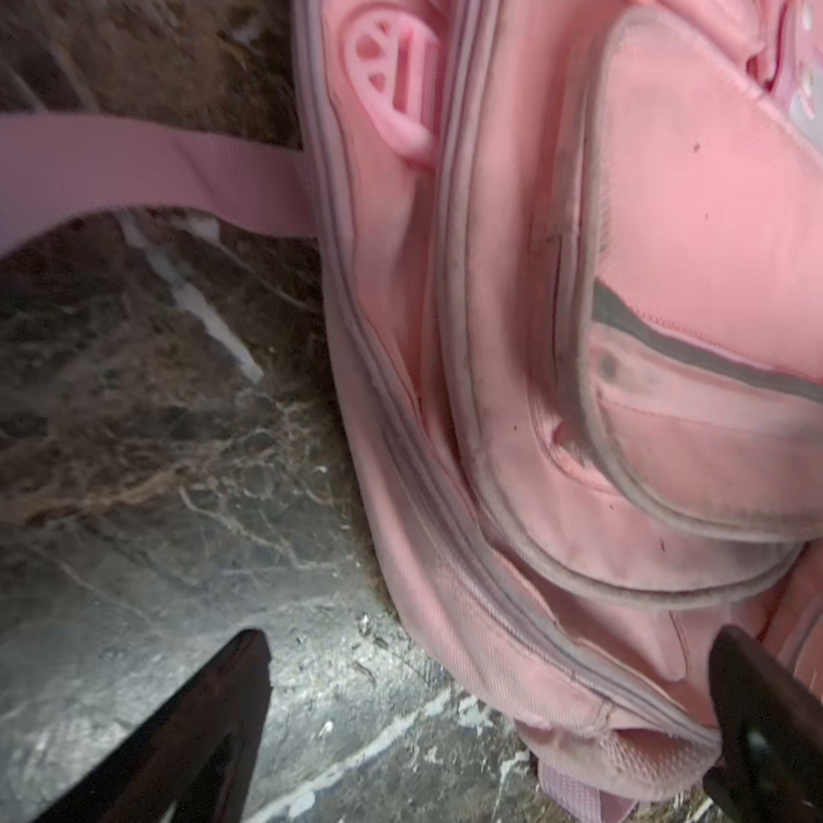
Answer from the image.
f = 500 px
- Hey, can you tell me whether the gripper is to the left of the grey strip at (615, 315)? Return a boolean.
- true
- Which direction should the gripper move sideways to give the bag at (595, 188) a wide berth?
- left
- On screen, must the grey strip at (615, 315) move down or up to reach the bag at (595, 188)?
- up
